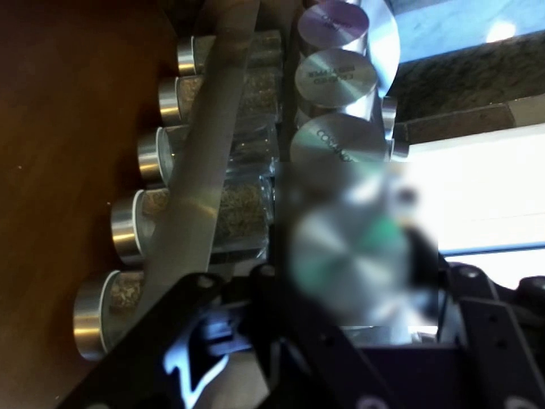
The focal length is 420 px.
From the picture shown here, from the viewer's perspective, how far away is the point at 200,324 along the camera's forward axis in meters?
0.10

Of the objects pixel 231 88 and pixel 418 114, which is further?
pixel 418 114

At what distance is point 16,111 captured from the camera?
0.23 m

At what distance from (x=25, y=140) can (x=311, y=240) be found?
0.18m

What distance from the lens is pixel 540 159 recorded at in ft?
1.33

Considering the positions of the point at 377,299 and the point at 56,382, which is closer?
the point at 377,299

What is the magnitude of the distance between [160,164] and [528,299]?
0.22 m

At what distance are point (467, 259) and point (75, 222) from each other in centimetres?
40.9

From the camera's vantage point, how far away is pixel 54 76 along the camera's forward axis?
0.844ft

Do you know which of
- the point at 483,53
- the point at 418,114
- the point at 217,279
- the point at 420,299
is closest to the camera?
the point at 217,279

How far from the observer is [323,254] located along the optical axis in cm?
14.7

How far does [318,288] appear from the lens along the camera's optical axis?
0.463 ft

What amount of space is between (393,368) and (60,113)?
0.25m

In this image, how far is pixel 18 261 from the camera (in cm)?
21.4

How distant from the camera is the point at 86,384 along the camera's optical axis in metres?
0.08

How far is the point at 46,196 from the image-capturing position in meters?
0.24

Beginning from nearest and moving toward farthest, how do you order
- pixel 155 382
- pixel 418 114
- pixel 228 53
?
1. pixel 155 382
2. pixel 228 53
3. pixel 418 114

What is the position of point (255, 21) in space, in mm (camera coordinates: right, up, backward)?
(-14, 147, -336)

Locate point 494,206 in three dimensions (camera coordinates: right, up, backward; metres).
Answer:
(0.241, -0.002, -0.457)

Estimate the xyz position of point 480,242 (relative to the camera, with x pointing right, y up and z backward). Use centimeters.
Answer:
(24.2, -4.5, -49.0)

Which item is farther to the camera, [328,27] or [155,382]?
[328,27]

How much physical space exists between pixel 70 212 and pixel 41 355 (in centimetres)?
8.2

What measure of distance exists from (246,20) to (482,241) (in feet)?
1.19
